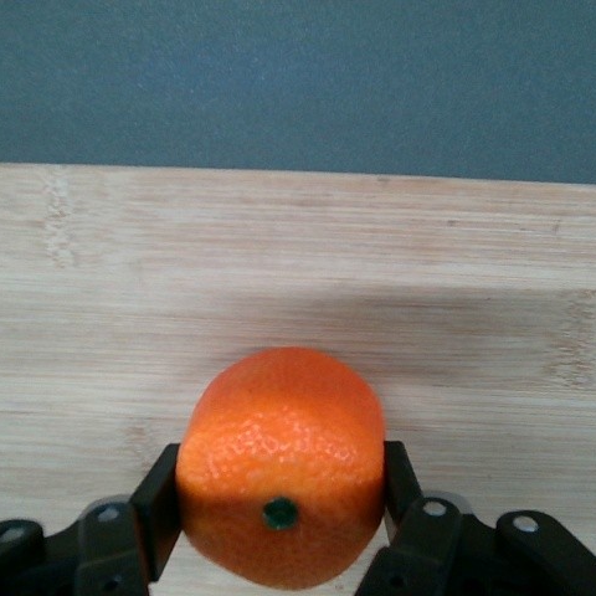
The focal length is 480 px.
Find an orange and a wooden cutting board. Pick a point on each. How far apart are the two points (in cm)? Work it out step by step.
Orange: pixel (281, 468), depth ≈ 12.4 cm
Wooden cutting board: pixel (524, 323), depth ≈ 16.9 cm
Difference across the image ≈ 9.0 cm
Depth difference = 16.9 - 12.4 = 4.5 cm
Straight-line distance = √(difference across the image² + depth difference²) = √(9.0² + 4.5²) = 10.1 cm
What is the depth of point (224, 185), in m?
0.16
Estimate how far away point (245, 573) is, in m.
0.14
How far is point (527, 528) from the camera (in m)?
0.10
